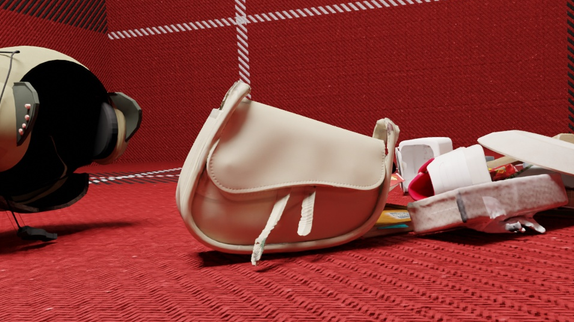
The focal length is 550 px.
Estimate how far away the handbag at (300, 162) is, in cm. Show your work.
Opposite edges: (185, 159), (383, 210)
True size ≈ 22.0 cm
Size in the image = sqrt((383 - 185)^2 + (210 - 159)^2) = 204 px
Distance = focal length * true size / size in the image = 550 * 22.0 / 204 = 59.3 cm
